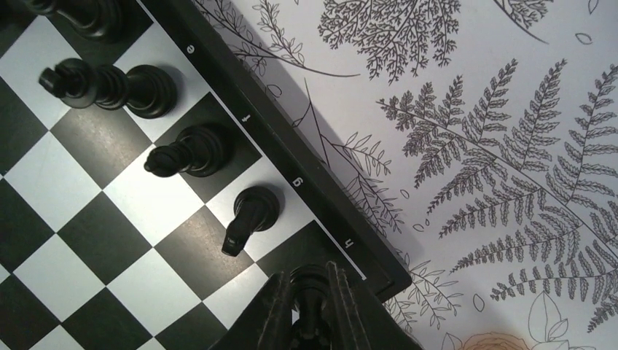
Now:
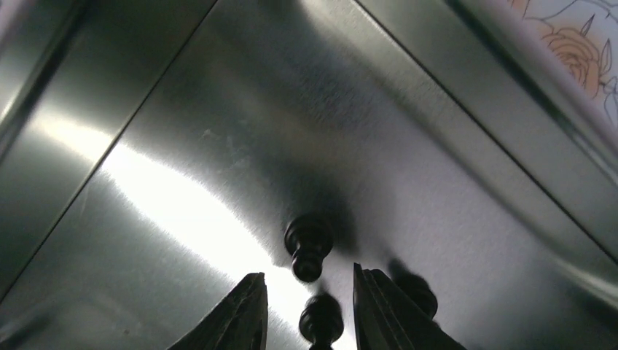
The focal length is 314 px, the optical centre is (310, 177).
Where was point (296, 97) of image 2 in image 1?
out of view
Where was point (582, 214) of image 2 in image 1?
out of view
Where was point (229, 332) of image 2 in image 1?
on the gripper
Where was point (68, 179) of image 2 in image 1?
out of view
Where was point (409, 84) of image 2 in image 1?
out of view
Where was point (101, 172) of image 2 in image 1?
out of view
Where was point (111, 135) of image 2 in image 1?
out of view
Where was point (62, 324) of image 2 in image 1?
out of view
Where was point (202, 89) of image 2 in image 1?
out of view
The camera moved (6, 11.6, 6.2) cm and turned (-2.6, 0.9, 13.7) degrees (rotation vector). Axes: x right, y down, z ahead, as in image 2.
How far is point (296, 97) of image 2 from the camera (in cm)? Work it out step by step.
Same point in image 1: out of view, so can't triangulate
Depth ~ 9.5 cm
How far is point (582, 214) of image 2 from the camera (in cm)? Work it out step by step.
Same point in image 1: out of view, so can't triangulate
Depth ~ 10.7 cm
